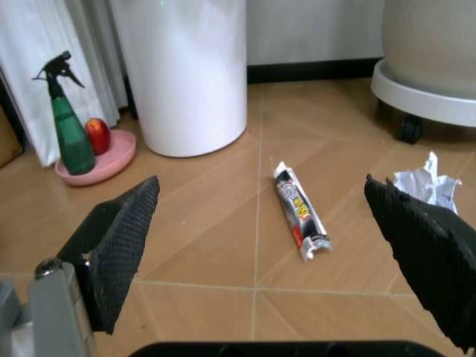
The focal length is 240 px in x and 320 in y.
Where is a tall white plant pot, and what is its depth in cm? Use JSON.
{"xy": [184, 46], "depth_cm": 55.4}
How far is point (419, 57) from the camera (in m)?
0.58
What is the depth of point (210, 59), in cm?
58.6
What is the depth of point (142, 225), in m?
0.11
